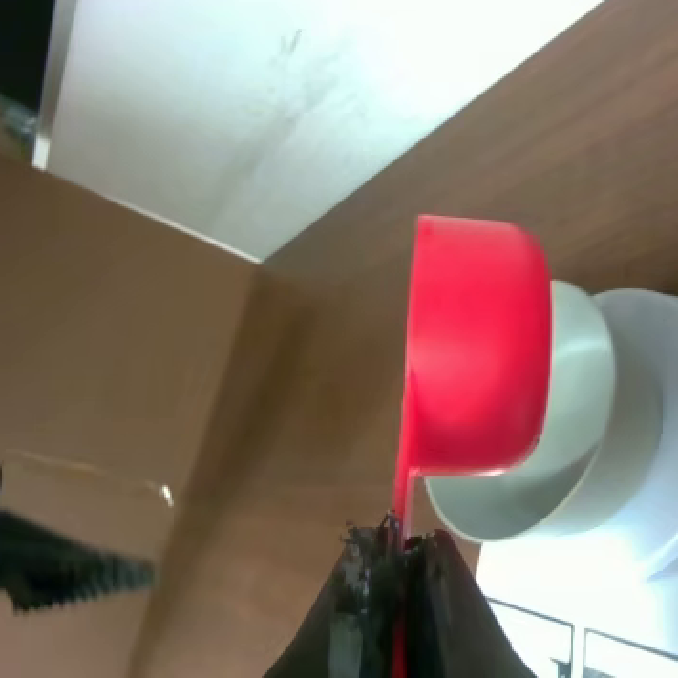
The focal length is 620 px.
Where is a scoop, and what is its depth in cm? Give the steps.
Location: (476, 392)
Edge pixels: (405, 376), (547, 388)
Size in the image = sqrt((547 - 405)^2 + (388 - 376)^2) = 143 px
True size: about 2.5 cm
Depth = focal length * true size / size in the image = 620 * 2.5 / 143 = 10.8 cm
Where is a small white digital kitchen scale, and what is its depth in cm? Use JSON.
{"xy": [629, 600], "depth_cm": 26.0}
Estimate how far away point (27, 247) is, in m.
0.921
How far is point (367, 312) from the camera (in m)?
0.645
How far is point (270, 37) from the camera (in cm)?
61.7
